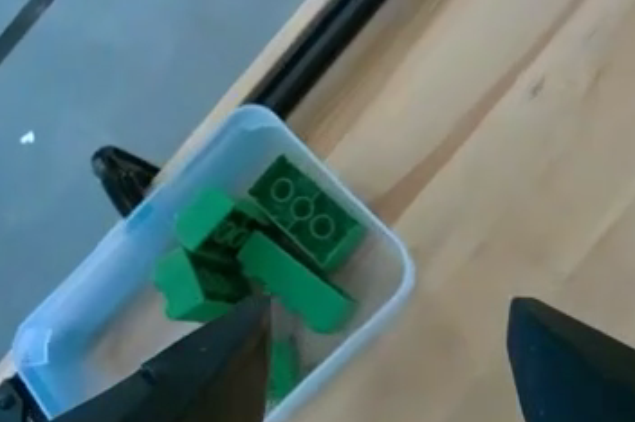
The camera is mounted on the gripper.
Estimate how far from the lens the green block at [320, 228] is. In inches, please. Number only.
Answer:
12.6
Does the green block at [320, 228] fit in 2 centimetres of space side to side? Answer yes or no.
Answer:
no
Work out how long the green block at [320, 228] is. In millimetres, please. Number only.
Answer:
67
